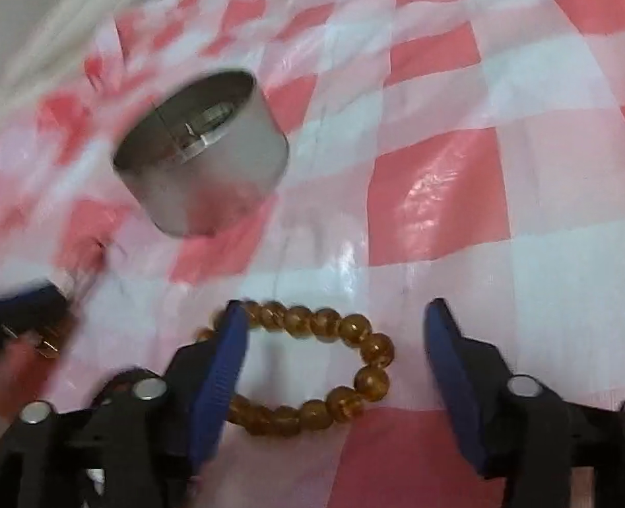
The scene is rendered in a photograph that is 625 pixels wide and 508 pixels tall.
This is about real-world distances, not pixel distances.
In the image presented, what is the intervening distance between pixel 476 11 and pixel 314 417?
24.6 centimetres

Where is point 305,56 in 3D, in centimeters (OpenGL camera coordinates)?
(-0.7, 14.6, -27.7)

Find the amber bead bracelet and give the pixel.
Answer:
[328, 372]

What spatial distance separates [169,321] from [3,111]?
1.807 feet

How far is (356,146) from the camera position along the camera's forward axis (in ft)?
0.63

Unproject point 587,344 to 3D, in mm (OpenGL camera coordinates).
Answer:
(81, -29, -99)

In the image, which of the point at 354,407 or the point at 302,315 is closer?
the point at 354,407

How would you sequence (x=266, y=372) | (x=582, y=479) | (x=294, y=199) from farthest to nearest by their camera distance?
(x=294, y=199) > (x=266, y=372) > (x=582, y=479)

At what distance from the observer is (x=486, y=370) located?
0.08 metres

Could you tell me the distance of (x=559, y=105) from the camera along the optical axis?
0.14m

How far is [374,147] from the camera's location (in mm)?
184

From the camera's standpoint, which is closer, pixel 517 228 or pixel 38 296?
pixel 517 228

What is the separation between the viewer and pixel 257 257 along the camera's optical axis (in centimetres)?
18.3

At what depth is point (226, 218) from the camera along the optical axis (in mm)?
213

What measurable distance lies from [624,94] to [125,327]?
0.861ft

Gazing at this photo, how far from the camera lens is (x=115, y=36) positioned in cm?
43.1

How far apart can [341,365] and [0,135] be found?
0.51 metres

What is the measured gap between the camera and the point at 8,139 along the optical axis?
39.0 centimetres
